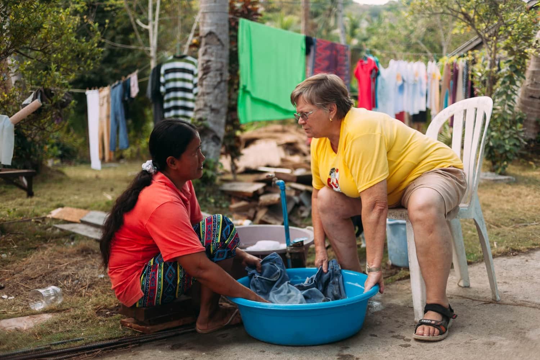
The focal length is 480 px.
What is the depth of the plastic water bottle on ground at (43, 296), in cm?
284.2
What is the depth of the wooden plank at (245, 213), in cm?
523.0
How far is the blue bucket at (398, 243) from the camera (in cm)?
334.4
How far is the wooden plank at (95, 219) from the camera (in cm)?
460.5
